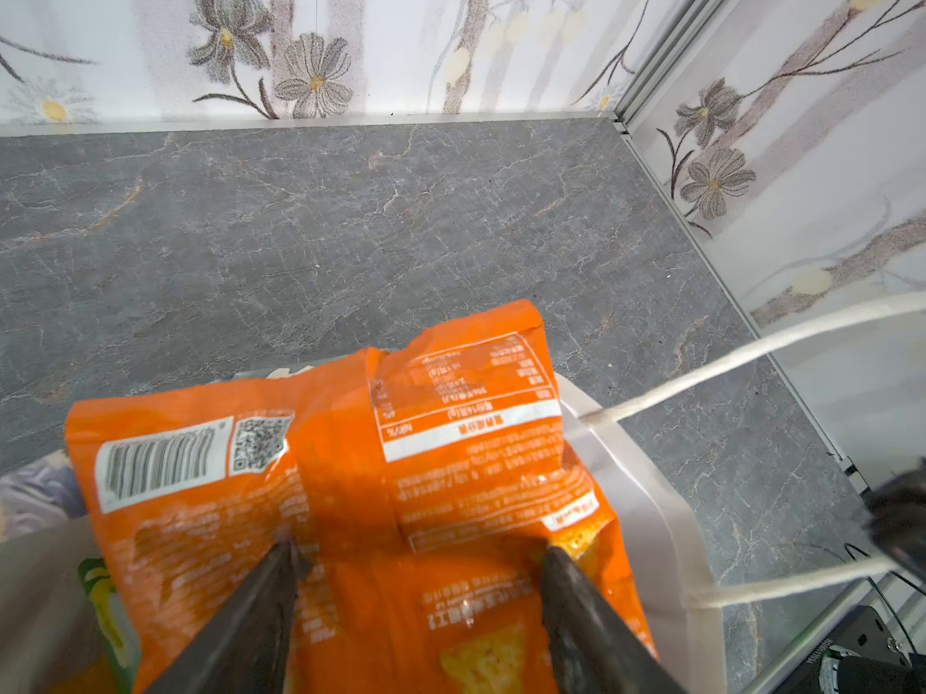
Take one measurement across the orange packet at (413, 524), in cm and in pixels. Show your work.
Real size ≈ 11.4 cm
Edges: (119, 592), (594, 483)
Size in the image = √((594 - 119)² + (592 - 483)²) = 487 px
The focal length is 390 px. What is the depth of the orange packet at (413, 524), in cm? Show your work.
Distance from the camera = focal length × real size / size in the image = 390 × 11.4 / 487 = 9.1 cm
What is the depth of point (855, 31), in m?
0.491
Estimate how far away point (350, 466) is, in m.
0.090
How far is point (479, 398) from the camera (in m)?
0.099
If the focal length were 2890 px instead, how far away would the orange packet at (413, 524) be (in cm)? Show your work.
Distance from the camera = focal length × real size / size in the image = 2890 × 11.4 / 487 = 67.7 cm
